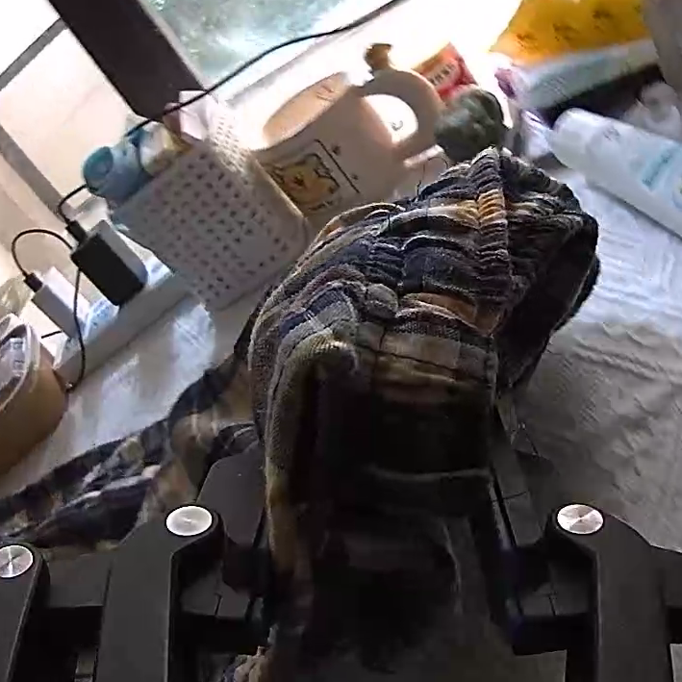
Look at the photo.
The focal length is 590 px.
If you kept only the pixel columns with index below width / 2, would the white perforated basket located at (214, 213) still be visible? yes
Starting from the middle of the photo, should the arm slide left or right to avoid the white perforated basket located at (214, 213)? right
